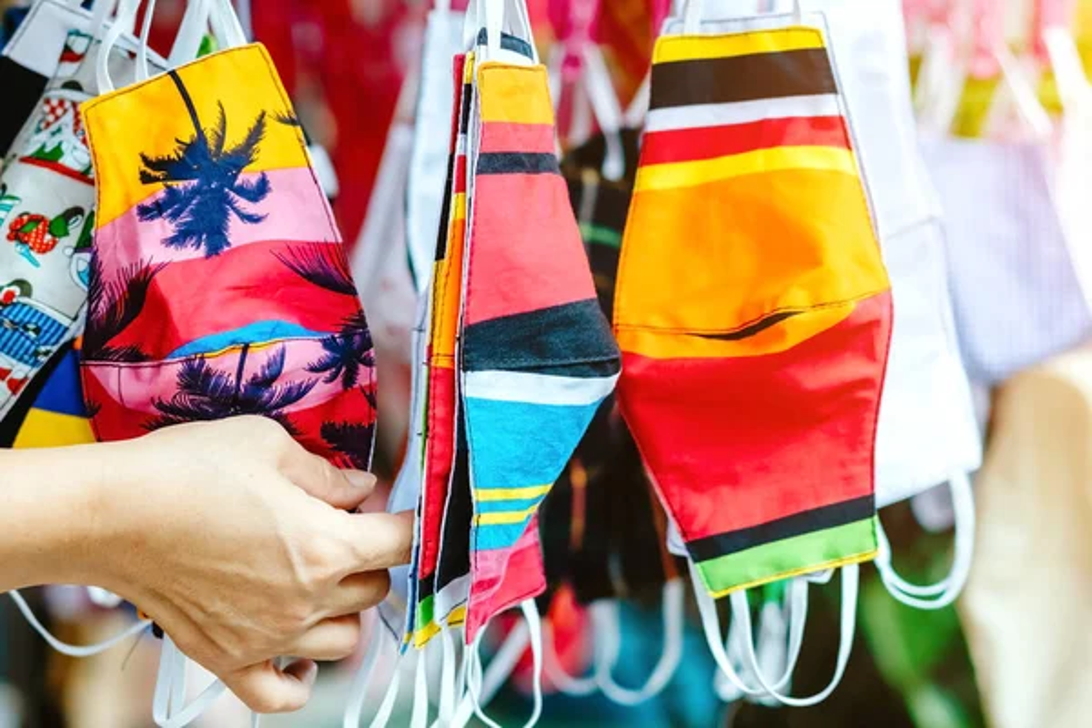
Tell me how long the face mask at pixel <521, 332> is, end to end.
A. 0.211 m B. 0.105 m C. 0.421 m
A
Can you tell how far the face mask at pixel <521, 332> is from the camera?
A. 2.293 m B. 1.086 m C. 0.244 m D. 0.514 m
D
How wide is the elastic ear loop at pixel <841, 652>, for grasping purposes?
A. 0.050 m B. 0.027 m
A
